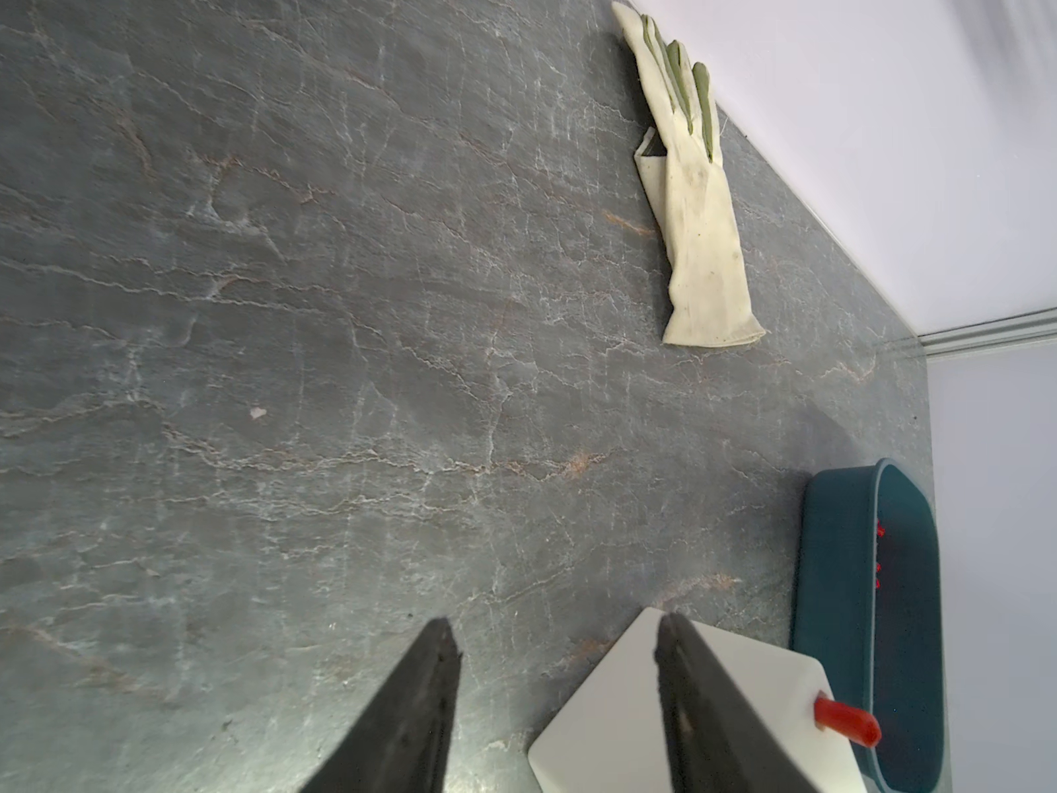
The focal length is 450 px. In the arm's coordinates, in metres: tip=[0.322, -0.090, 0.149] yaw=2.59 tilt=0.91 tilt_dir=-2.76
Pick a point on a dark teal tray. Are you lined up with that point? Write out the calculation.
Dark teal tray: at (871, 632)
Where the gripper would land if it went straight down: (368, 567)
Gap right in the image ≈ 0.349 m
Gap up in the image ≈ -0.065 m
Image right, in the arm's axes = (cos(yaw), sin(yaw)) = (cos(2.59), sin(2.59)) = (-0.852, 0.524)
Image up, in the arm's axes = (-sin(yaw), cos(yaw)) = (-0.524, -0.852)
Move = gap right × image right + gap up × image up = 0.349 × (-0.852, 0.524) + (-0.065) × (-0.524, -0.852) = (-0.263, 0.238) m
New position = tip + move = (0.322, -0.090) + (-0.263, 0.238) = (0.059, 0.148) m
Distance to move = √((-0.263)² + 0.238²) = 0.355 m
Lined up (within 0.02 m)? 0.355 ≥ 0.02, so no
